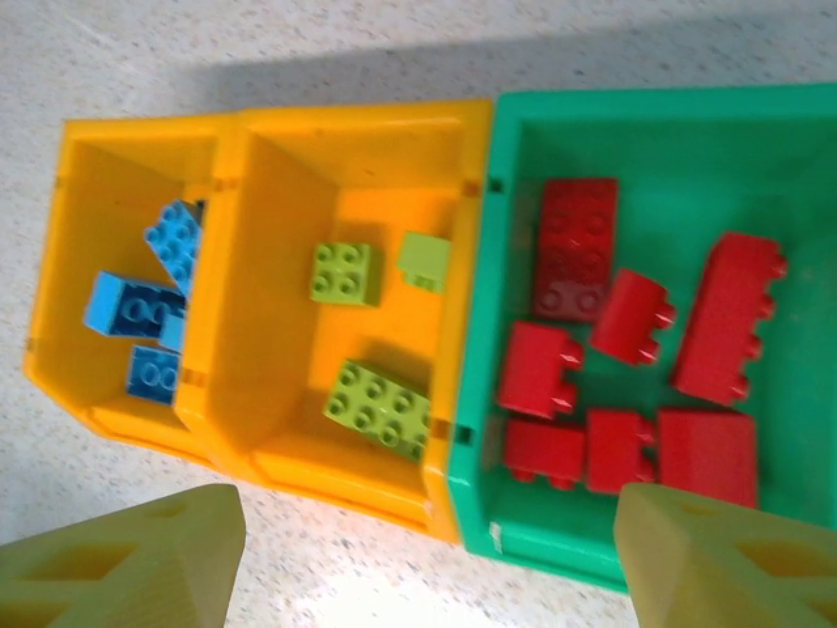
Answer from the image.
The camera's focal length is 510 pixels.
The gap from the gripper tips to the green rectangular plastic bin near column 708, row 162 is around 17 centimeters.
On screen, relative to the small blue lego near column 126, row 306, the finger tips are lower.
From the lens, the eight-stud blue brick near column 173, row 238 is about 28 centimeters away.
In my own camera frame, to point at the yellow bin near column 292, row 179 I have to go up.
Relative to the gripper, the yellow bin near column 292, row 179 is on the left.
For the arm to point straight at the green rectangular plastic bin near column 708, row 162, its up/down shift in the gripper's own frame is 4 centimeters up.
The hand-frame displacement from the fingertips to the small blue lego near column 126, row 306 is 16 centimeters left, 4 centimeters down and 18 centimeters forward.
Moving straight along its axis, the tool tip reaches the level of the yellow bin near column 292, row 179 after 19 centimeters.
